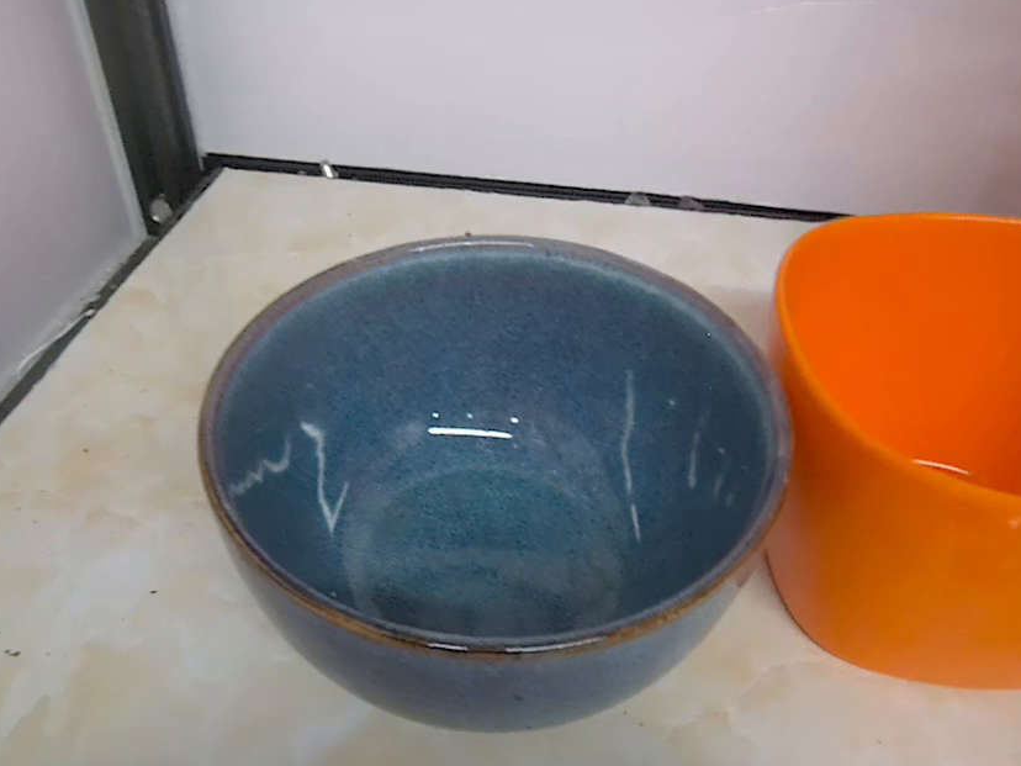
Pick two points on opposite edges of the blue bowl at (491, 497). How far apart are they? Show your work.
Real size: about 12.7 cm
Opposite edges: (234, 551), (776, 401)
Size in the image = sqrt((776 - 234)^2 + (551 - 401)^2) = 562 px
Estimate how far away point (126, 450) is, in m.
0.287
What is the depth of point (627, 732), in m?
0.210
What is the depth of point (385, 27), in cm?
42.1
